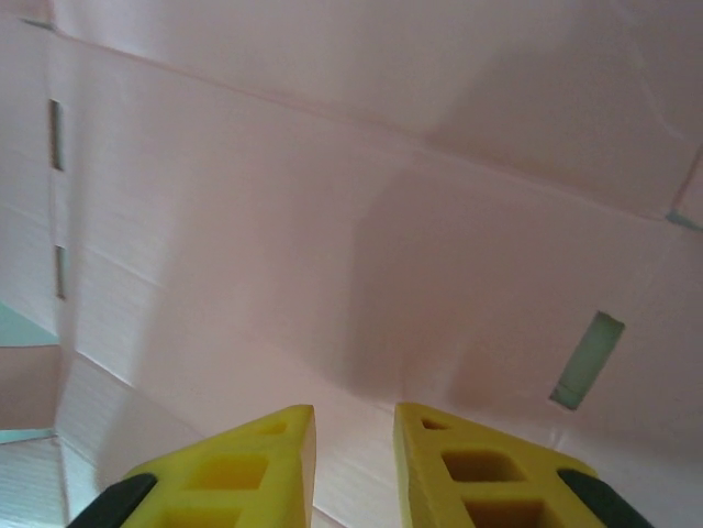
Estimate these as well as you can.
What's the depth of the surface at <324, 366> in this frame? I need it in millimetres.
Roughly 105 millimetres

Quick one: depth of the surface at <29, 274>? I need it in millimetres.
Roughly 153 millimetres

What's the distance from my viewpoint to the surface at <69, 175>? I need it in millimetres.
Roughly 128 millimetres

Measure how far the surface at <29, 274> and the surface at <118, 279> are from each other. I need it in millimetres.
Roughly 49 millimetres

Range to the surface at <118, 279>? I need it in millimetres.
Roughly 131 millimetres

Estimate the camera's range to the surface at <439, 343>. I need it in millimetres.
Roughly 90 millimetres

